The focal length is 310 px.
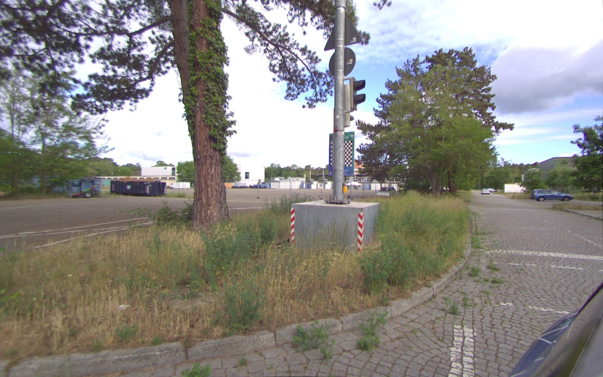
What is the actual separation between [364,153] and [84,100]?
117ft

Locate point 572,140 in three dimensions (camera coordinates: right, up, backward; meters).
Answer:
(22.68, 3.54, -25.69)

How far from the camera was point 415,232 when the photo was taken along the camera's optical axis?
685cm

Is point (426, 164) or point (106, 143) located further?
point (426, 164)

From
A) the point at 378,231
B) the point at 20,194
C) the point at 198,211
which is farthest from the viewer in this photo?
the point at 20,194

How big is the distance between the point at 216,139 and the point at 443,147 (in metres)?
32.5

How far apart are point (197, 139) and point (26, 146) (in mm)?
21645

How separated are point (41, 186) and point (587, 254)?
99.9ft

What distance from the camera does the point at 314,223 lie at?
575 cm

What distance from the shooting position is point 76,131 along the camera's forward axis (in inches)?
927

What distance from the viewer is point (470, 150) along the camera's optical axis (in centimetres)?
2889

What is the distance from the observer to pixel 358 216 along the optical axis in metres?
5.37

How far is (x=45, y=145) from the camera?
22.9m

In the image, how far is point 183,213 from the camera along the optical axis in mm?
8508

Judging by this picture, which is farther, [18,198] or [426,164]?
[426,164]

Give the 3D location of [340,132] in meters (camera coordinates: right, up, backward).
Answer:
(0.86, 1.00, -6.17)

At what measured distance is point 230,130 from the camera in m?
7.55

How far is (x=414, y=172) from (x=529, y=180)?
2807 cm

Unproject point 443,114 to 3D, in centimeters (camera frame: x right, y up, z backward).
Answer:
(1503, 692, -3201)

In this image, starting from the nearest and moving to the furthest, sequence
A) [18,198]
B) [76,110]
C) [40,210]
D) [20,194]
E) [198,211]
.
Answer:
[198,211], [76,110], [40,210], [18,198], [20,194]

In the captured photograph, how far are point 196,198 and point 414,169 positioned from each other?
35.0m

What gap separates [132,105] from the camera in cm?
1196

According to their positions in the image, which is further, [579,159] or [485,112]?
[485,112]
